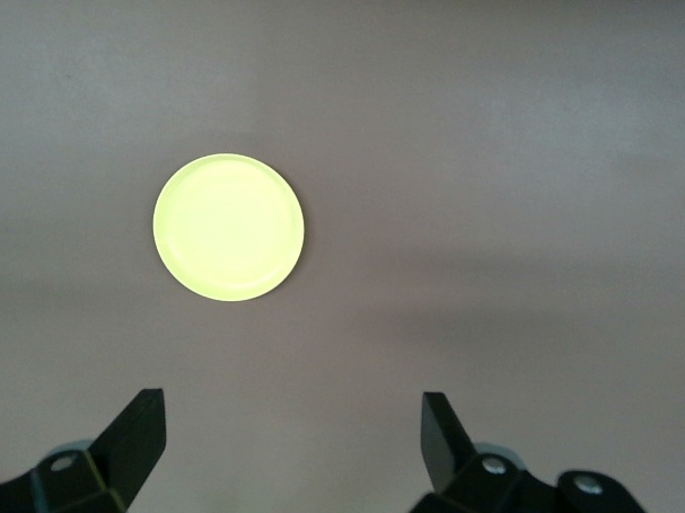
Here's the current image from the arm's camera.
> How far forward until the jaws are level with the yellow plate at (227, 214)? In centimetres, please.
40 cm.
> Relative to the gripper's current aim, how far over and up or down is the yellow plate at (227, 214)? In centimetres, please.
Left 11 cm, then up 5 cm.
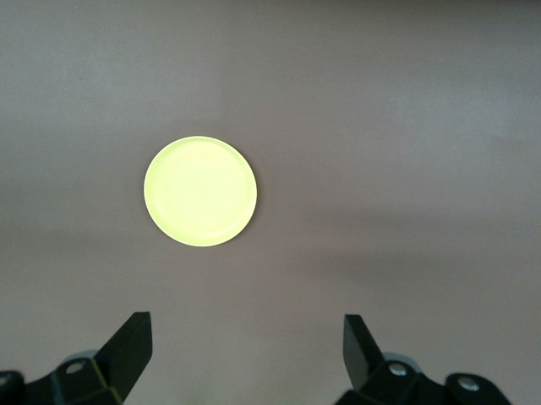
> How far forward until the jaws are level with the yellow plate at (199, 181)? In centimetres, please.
40 cm.
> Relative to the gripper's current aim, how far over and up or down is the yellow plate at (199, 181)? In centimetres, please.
Left 11 cm, then up 5 cm.
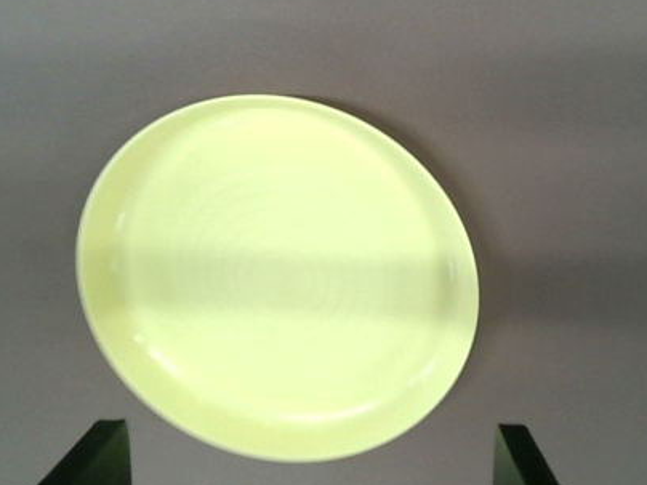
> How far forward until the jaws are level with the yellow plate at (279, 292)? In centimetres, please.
14 cm.
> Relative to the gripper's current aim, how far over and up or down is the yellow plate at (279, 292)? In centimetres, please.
Left 3 cm, then up 1 cm.
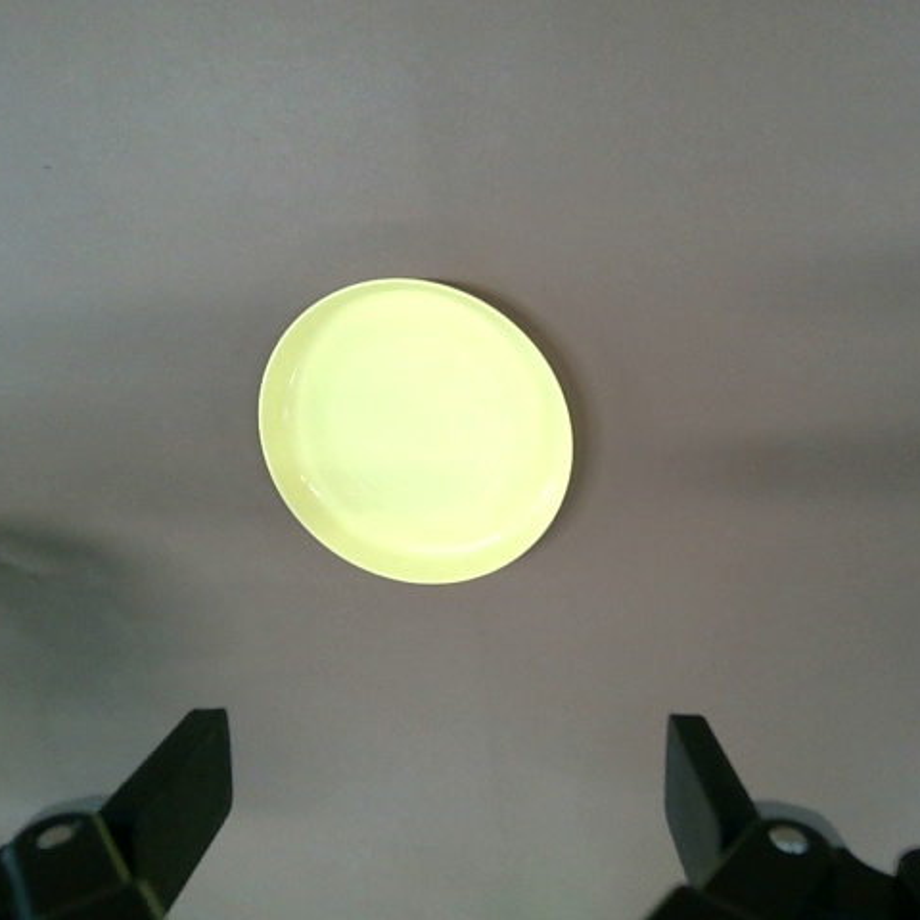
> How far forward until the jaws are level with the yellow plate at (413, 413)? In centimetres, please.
28 cm.
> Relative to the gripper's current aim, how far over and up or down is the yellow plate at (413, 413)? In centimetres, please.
Left 4 cm, then up 6 cm.
